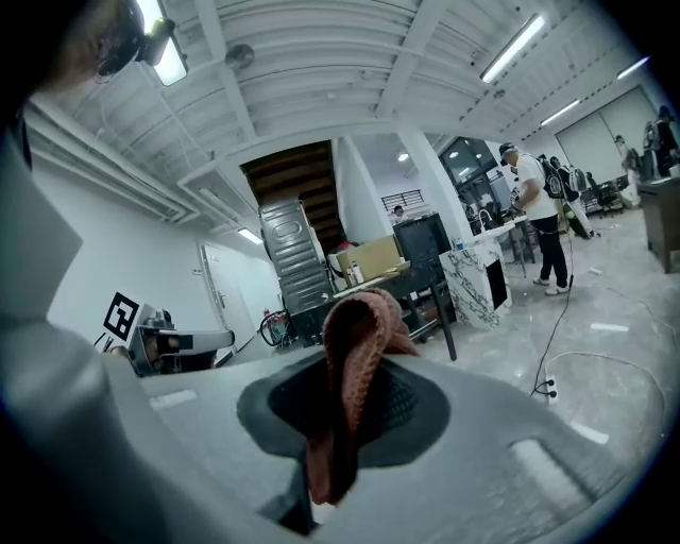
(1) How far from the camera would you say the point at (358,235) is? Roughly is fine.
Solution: 9 ft
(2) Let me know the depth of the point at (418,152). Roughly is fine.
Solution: 6 ft
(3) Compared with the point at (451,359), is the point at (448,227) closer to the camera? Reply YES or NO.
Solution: NO
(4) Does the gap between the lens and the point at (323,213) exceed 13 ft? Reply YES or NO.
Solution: NO
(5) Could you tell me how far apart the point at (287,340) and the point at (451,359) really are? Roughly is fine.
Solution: 7 ft
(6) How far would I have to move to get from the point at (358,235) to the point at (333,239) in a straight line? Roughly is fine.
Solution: 3 ft
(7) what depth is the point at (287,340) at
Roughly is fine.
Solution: 7 ft
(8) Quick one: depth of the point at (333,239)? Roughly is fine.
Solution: 11 ft
